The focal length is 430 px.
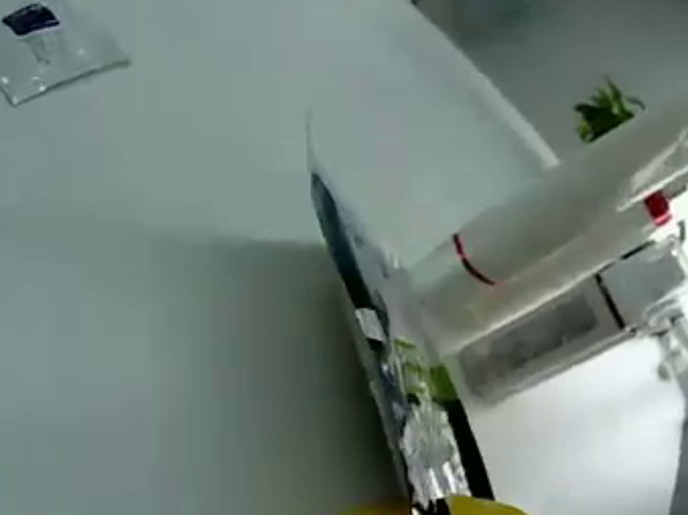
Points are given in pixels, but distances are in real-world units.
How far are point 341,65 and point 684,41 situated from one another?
266.2 cm

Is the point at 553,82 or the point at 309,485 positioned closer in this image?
the point at 309,485

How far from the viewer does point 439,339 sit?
7.98 inches

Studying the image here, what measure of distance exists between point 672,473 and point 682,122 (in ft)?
2.213

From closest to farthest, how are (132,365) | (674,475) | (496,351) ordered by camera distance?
(132,365) → (496,351) → (674,475)

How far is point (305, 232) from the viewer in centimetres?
17.8

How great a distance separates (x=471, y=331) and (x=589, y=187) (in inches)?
3.68

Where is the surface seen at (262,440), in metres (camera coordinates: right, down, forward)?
(-0.024, 0.051, 0.113)

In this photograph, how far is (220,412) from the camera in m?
0.109

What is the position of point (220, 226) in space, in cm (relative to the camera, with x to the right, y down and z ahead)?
(-4.4, -1.2, 14.7)

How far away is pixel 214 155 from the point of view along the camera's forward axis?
0.164 metres

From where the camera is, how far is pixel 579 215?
0.161 meters

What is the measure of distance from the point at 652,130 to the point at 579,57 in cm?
268.9

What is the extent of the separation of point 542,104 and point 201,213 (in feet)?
8.737

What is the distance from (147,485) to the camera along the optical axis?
0.084m

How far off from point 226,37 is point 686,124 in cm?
23.5

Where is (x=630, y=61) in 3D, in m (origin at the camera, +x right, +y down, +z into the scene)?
(1.601, -1.242, 1.939)

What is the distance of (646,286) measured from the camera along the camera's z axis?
14.7 cm

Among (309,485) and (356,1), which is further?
(356,1)

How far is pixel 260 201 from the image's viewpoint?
0.554 ft

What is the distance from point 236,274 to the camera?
0.463 feet

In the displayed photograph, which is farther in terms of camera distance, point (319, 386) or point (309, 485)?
point (319, 386)

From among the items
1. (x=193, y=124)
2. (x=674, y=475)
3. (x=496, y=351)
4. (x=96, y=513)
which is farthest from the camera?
(x=674, y=475)
